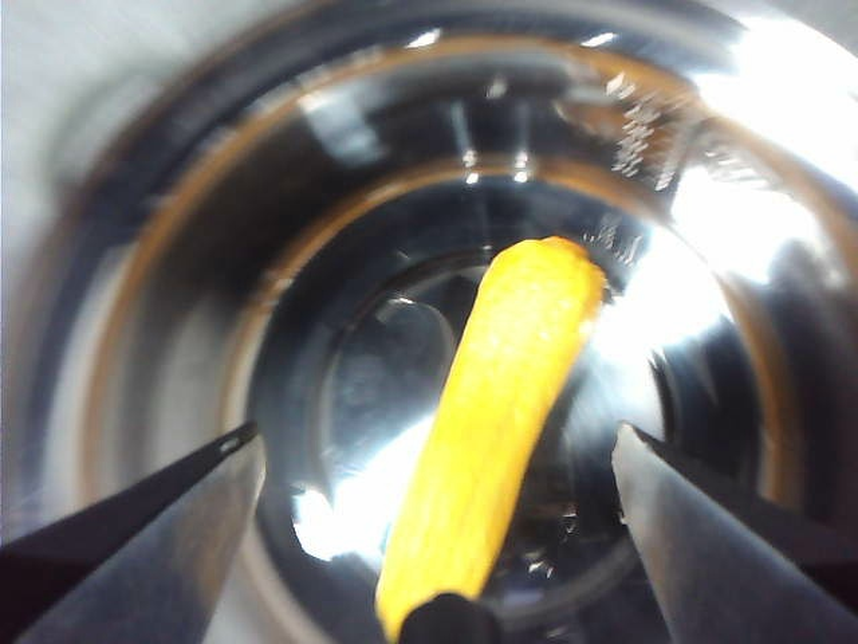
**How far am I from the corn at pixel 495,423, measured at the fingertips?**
42 mm

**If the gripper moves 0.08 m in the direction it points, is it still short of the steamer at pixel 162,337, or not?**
no

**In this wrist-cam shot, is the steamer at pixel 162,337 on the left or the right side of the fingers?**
left

